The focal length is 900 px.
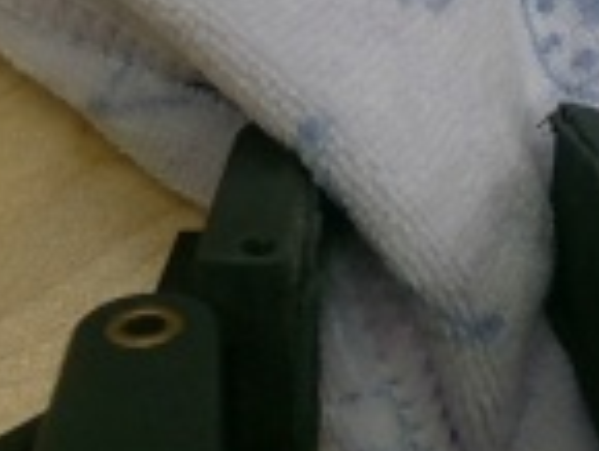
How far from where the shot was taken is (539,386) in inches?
3.28

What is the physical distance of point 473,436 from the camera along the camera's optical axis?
81mm

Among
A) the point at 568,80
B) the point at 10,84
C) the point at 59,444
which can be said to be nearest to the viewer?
the point at 59,444

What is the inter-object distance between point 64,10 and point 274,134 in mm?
29

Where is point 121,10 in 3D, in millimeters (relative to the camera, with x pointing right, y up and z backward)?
(-17, 21, -87)

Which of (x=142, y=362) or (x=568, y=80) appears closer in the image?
(x=142, y=362)

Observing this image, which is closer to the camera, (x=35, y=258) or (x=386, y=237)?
(x=386, y=237)

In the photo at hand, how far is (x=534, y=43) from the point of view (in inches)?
3.56

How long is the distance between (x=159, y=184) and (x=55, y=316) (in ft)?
0.07

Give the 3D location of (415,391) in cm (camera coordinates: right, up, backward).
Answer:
(1.1, -1.5, -8.2)

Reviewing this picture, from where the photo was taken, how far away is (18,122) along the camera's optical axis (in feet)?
0.38

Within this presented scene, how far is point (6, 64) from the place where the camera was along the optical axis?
0.386ft

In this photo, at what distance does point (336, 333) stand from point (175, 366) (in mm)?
23

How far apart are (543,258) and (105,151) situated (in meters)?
0.06

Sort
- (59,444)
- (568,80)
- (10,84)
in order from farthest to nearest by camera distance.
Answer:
(10,84), (568,80), (59,444)

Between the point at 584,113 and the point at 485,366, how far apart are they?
26 millimetres

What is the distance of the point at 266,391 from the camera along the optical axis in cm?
7.1

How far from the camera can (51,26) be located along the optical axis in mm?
96

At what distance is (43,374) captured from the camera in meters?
0.10

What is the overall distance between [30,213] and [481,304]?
5.9 centimetres

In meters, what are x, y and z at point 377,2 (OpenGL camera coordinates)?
(0.008, 0.021, -0.084)

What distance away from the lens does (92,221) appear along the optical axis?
112mm

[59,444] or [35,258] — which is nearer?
[59,444]
